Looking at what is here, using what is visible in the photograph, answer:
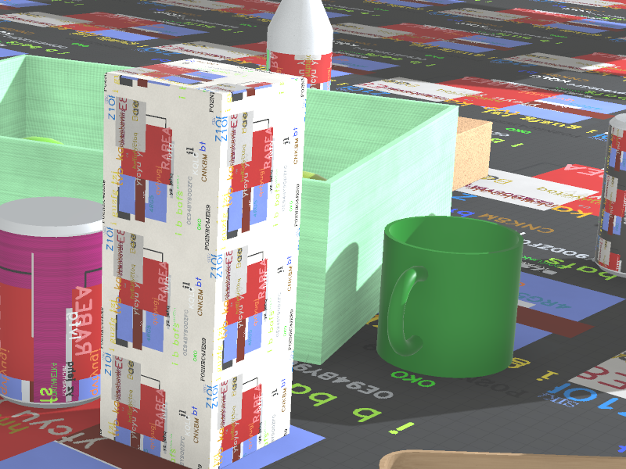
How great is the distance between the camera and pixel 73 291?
85.0cm

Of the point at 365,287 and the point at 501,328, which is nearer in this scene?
the point at 501,328

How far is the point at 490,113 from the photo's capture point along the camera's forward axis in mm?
1803

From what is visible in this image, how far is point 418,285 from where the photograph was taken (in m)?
0.940

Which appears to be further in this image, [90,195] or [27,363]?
[90,195]

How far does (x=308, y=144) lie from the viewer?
1.246 meters

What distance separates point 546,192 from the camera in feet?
4.706

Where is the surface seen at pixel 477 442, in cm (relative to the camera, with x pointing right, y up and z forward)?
(9.4, -11.9, 85.4)

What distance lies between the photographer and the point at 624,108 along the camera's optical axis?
188.2 centimetres

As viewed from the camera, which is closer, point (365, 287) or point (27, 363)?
point (27, 363)

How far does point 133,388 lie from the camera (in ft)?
2.665

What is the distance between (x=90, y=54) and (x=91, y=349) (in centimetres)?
125.8

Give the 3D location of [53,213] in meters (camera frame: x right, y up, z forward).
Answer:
(-0.150, 0.012, 0.865)

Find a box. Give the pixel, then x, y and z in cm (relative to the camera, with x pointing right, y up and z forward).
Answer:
(199, 258), at (-5.8, -1.2, 76.6)

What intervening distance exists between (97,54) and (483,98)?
550 mm

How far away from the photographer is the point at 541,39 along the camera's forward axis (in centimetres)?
243.6

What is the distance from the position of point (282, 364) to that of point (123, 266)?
0.106 metres

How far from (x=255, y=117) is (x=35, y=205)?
7.22 inches
